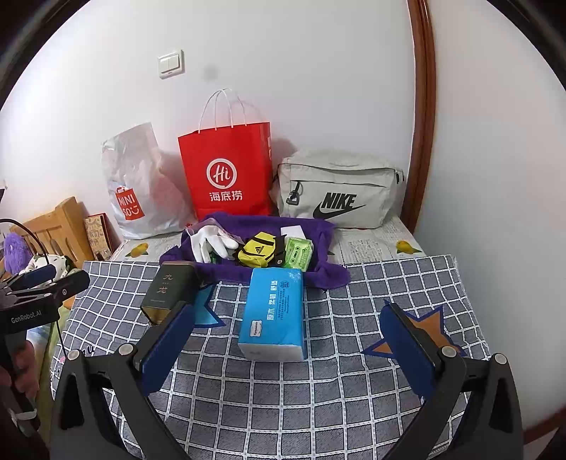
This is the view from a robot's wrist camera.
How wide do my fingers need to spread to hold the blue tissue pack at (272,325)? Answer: 8.8 cm
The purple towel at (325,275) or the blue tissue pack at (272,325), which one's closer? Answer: the blue tissue pack
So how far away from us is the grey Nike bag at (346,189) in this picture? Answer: 54.6 cm
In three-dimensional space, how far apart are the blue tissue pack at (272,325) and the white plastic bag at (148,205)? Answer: 45.9 cm
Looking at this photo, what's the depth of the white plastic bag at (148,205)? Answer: 49.3 cm
